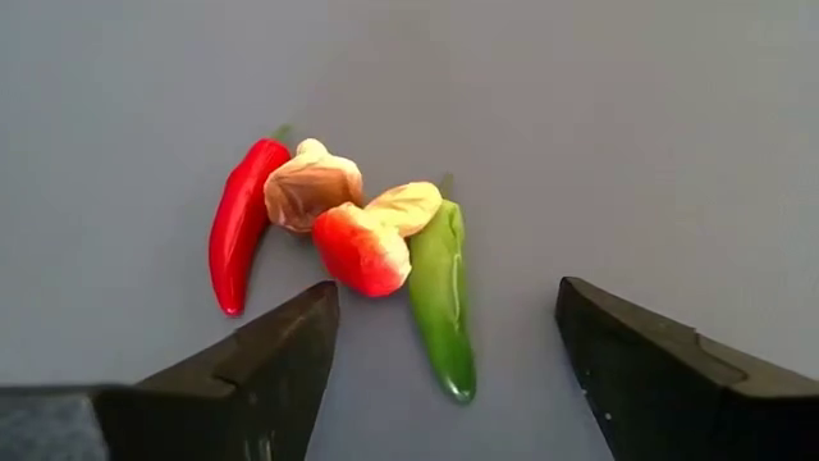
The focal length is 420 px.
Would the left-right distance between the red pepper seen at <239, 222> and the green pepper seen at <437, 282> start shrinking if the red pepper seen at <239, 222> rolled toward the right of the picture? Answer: Yes.
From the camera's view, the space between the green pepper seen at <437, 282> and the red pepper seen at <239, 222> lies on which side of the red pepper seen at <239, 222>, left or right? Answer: Right.
